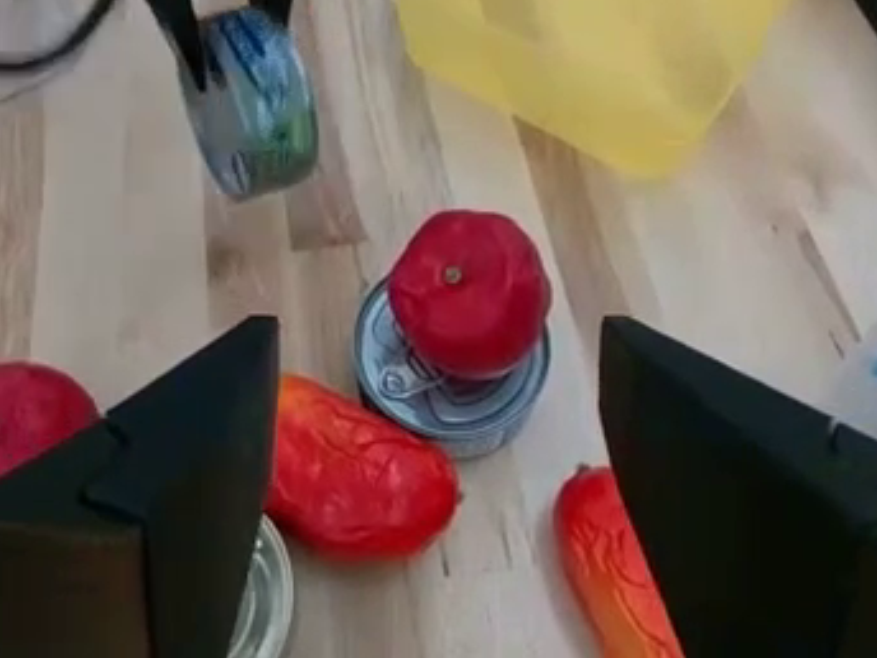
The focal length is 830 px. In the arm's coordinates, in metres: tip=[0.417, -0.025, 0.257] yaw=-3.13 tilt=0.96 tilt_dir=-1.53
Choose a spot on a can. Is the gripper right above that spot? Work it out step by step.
Can: at (465, 411)
Going straight down, the gripper lands at: (414, 635)
Offset right in the picture ≈ 0.024 m
Offset up in the picture ≈ 0.083 m
Picture right, in the arm's axes = (cos(yaw), sin(yaw)) = (cos(-3.13), sin(-3.13)) = (-1.000, -0.012)
Picture up, in the arm's axes = (-sin(yaw), cos(yaw)) = (0.012, -1.000)
Move = offset right × picture right + offset up × picture up = 0.024 × (-1.000, -0.012) + 0.083 × (0.012, -1.000) = (-0.023, -0.083) m
Target = tip + move = (0.417, -0.025) + (-0.023, -0.083) = (0.394, -0.108) m
Distance to move = √((-0.023)² + (-0.083)²) = 0.086 m
Lined up (within 0.02 m)? 0.086 ≥ 0.02, so no
